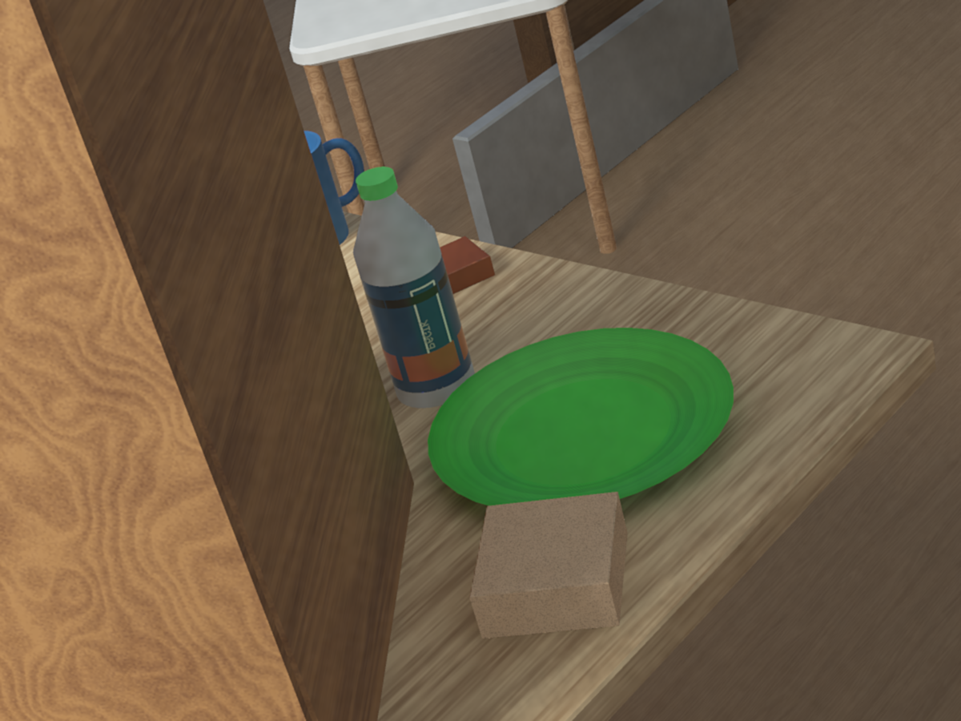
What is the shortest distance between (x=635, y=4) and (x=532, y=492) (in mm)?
2304

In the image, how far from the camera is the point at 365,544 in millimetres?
1222

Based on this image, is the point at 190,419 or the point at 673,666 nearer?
the point at 190,419

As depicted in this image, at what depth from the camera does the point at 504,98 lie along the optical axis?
141.48 inches

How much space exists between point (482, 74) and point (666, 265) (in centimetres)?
96.4

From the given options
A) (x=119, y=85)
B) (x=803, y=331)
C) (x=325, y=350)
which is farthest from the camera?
(x=803, y=331)

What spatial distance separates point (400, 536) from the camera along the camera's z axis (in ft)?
4.342

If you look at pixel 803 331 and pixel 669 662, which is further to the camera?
pixel 669 662

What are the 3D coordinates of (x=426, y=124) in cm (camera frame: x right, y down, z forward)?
(-10.6, -46.1, 357.7)

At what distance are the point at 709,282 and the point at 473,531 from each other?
1.573 meters

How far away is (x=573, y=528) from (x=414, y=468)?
20.8 cm

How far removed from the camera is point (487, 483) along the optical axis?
135.0 centimetres

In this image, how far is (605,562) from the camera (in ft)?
3.937

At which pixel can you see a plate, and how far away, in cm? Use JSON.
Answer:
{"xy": [581, 416], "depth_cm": 140.8}

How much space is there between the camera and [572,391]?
1.441m

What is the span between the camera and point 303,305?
116.4 centimetres

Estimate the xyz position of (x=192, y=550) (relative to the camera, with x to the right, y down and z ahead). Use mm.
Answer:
(-154, 102, 979)

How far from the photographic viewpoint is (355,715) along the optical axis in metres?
1.131
